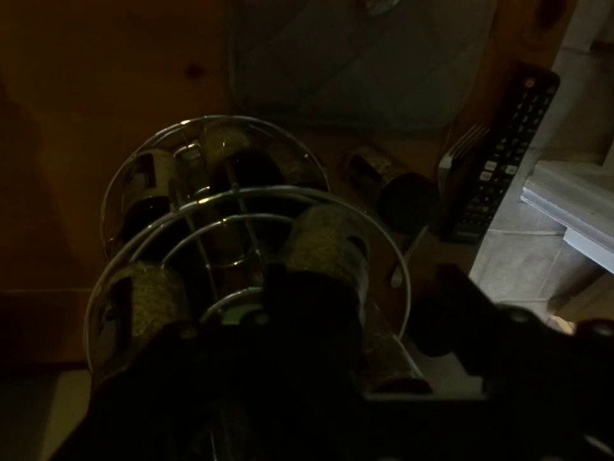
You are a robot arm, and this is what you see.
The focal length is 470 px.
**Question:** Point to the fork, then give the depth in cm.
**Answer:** 457,153, 43.3 cm

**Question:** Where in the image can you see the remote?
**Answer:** 506,153

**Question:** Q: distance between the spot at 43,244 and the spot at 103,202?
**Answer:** 6.4 cm.

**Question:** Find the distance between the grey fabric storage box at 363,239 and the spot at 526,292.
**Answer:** I can't tell, because I don't see any grey fabric storage box.

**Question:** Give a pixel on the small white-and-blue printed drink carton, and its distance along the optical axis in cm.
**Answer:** I can't spot any small white-and-blue printed drink carton.

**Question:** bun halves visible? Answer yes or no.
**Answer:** No.

